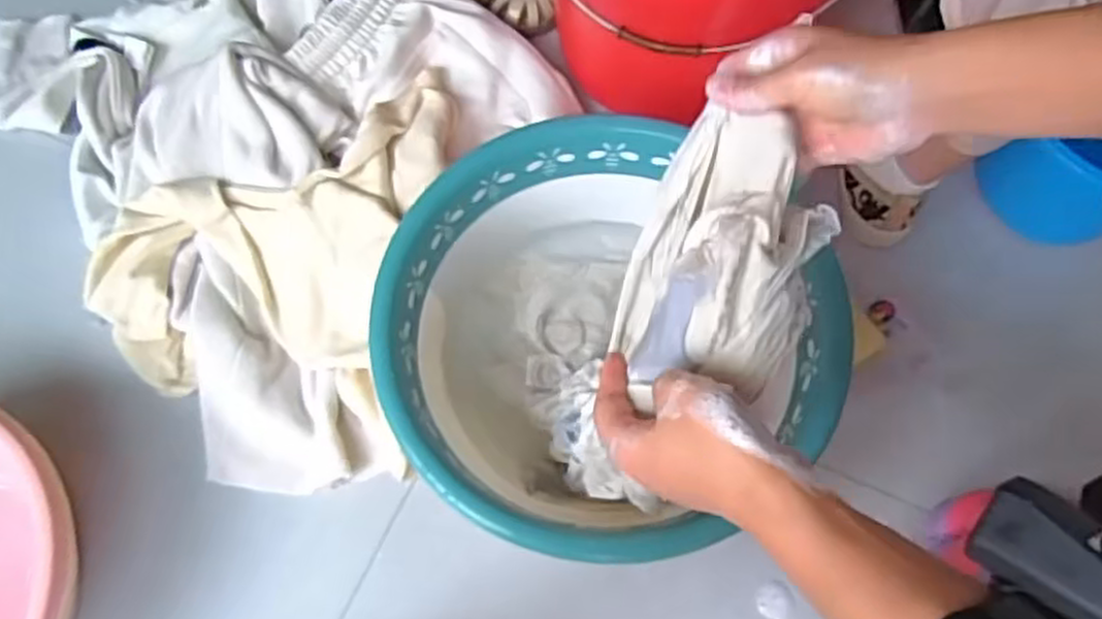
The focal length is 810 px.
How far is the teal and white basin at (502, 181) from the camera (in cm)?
70.5
